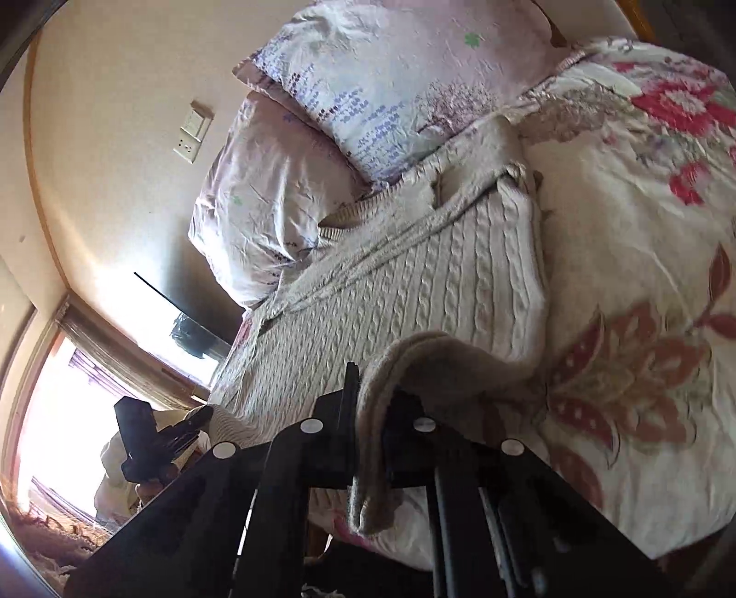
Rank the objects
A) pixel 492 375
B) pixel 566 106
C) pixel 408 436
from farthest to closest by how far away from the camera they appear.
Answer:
pixel 566 106 > pixel 492 375 > pixel 408 436

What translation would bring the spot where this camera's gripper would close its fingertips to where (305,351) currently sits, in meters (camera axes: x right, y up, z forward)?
(-0.073, -0.025, 0.190)

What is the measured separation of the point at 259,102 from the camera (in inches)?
16.62

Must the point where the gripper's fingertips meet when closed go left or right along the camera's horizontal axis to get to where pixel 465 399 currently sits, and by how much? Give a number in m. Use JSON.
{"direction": "right", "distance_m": 0.044}

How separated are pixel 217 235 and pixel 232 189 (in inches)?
5.79

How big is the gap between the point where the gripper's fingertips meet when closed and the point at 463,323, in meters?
0.070

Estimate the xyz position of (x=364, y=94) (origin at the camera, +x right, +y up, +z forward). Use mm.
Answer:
(-5, 306, 346)

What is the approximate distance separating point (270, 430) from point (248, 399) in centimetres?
13.9

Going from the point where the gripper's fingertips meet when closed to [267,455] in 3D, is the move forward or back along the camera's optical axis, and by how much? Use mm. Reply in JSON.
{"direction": "back", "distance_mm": 63}

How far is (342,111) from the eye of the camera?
0.384 meters

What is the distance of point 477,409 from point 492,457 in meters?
0.055

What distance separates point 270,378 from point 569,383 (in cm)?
34.4

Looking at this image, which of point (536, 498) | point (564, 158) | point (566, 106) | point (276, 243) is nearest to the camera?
point (536, 498)

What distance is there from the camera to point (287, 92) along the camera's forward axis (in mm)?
410

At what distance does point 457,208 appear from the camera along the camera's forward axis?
0.750ft

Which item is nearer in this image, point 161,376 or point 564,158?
point 564,158

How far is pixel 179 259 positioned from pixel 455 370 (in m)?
1.159

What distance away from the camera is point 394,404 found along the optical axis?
9.3 cm

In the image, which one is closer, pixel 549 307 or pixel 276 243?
pixel 549 307

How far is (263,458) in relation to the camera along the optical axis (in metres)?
0.069

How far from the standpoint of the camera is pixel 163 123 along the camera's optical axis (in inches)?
20.56

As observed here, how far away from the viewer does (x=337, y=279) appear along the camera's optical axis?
35.7 cm

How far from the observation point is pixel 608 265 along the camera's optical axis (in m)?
0.106

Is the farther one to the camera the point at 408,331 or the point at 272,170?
the point at 272,170

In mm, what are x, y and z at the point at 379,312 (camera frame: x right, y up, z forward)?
(11, -12, 248)

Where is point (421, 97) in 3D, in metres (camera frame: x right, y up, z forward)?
(0.077, 0.286, 0.326)

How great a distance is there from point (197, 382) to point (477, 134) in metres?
2.849
